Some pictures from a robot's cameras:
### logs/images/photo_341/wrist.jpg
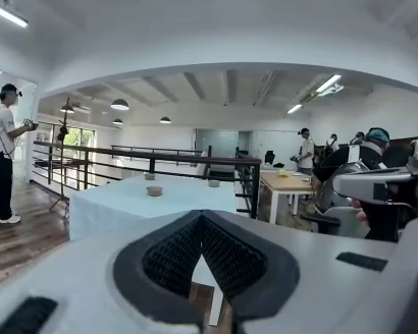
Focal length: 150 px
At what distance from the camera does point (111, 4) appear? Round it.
1.6 meters
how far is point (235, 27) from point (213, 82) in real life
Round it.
4.1 meters
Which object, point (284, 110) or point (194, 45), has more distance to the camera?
Point (284, 110)
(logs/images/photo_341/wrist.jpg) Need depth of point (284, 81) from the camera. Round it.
4.4 meters
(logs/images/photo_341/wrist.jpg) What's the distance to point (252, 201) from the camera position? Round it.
1.7 meters
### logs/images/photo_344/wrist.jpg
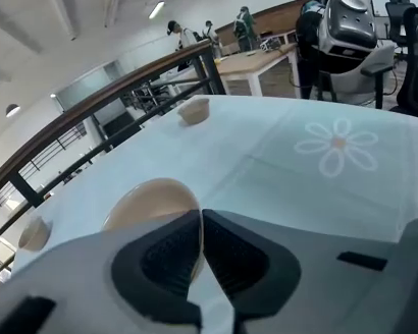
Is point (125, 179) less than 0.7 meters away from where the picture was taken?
Yes
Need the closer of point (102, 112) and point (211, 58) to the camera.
Point (211, 58)
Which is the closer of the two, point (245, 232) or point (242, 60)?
Point (245, 232)
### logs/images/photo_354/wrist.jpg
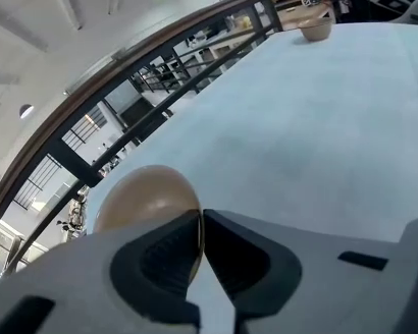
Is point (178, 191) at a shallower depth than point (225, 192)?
Yes
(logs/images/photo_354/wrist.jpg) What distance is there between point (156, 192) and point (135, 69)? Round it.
0.5 meters
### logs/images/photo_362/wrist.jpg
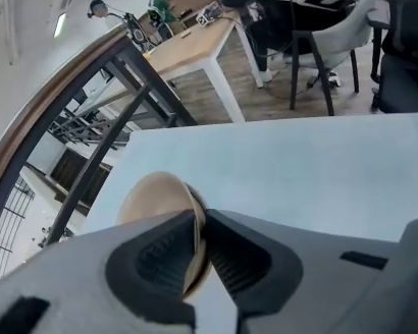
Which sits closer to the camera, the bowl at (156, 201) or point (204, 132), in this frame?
The bowl at (156, 201)
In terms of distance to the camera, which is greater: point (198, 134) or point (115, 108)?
Point (115, 108)
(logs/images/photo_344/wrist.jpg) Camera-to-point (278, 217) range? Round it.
0.2 meters
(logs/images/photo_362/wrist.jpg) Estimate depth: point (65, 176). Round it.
3.8 meters
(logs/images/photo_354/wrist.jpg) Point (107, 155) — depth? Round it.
0.5 meters
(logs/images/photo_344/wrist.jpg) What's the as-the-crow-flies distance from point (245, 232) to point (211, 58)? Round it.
1.0 meters
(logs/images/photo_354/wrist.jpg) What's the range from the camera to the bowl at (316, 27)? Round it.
0.3 meters
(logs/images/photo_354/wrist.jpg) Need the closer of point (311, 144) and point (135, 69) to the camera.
Point (311, 144)
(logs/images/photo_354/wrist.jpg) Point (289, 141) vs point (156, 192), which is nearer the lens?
Point (156, 192)
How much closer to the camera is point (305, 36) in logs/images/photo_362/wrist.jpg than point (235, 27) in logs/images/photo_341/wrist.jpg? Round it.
1.0 meters
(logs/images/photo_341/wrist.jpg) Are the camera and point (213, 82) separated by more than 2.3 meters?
Yes
